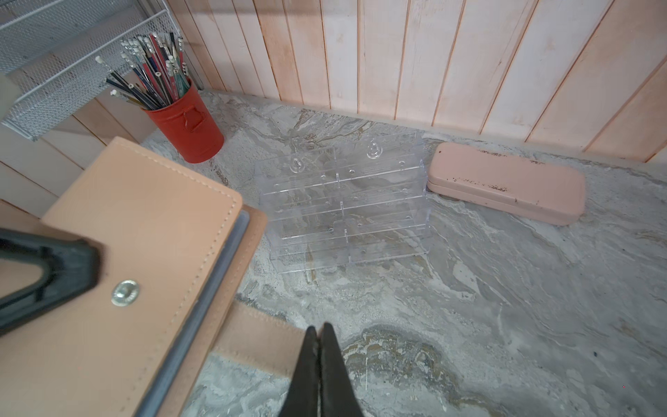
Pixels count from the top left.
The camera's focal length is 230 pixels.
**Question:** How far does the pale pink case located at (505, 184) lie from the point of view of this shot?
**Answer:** The depth is 29.3cm.

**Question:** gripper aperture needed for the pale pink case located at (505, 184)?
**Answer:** Looks like 7.3cm.

